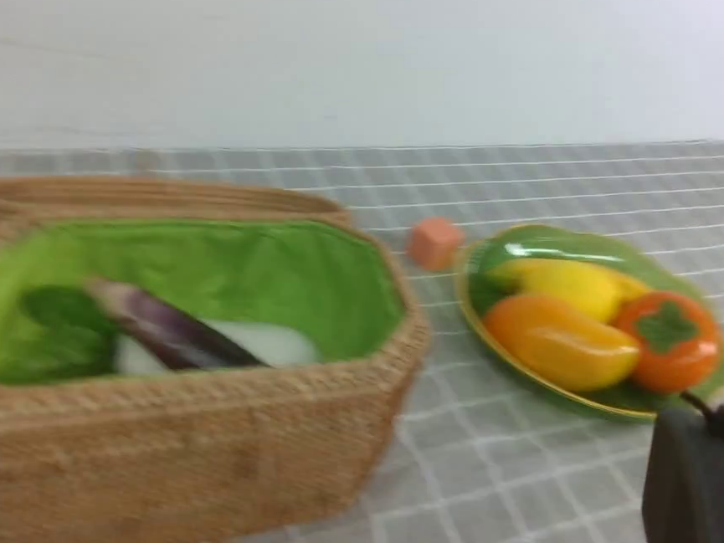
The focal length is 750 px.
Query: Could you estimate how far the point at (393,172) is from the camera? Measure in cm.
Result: around 83.6 centimeters
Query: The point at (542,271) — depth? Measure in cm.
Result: around 63.2 centimeters
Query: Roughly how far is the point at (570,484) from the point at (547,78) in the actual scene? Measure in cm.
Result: around 53.5 centimeters
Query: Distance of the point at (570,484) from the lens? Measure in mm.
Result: around 538 millimeters
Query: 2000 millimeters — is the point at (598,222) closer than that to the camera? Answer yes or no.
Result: yes
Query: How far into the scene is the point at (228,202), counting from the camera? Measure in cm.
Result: around 60.7 centimeters
